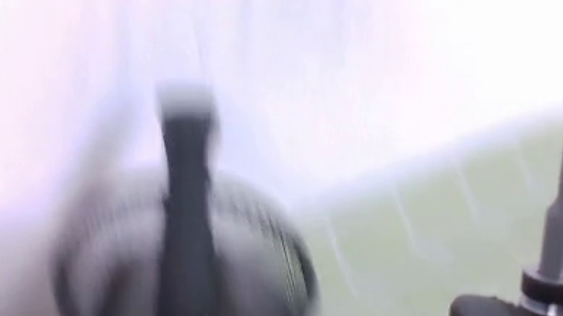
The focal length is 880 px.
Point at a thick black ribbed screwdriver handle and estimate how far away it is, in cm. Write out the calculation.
Pixel: (188, 257)
Edges: (164, 246), (215, 248)
Size in pixels = √((215 − 164)² + (248 − 246)²) = 51 px
True size ≈ 1.9 cm
Depth = focal length × true size ÷ size in pixels = 880 × 1.9 ÷ 51 = 32.8 cm
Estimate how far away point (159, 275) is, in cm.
32.1
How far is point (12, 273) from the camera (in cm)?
36.1
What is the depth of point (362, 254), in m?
0.465
